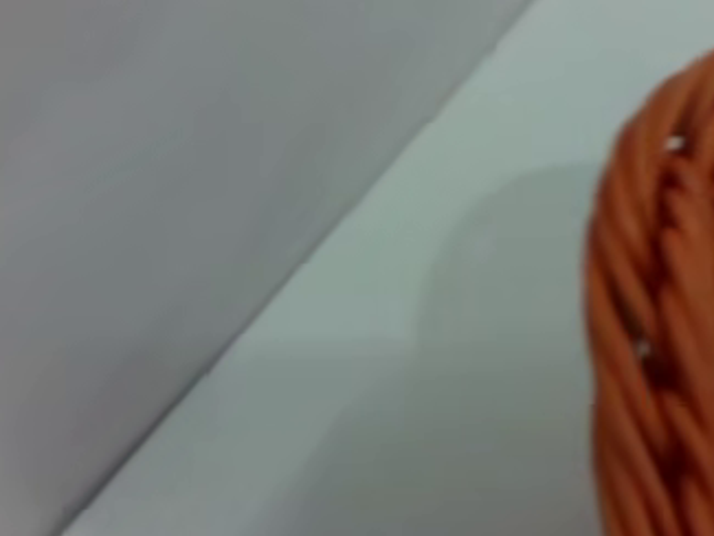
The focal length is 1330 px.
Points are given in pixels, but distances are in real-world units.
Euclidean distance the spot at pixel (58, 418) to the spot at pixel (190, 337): 3.9 centimetres
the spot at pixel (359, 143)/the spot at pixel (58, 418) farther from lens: the spot at pixel (359, 143)
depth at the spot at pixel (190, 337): 29.3 centimetres
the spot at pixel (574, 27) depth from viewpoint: 34.0 centimetres
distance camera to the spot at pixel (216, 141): 25.4 centimetres
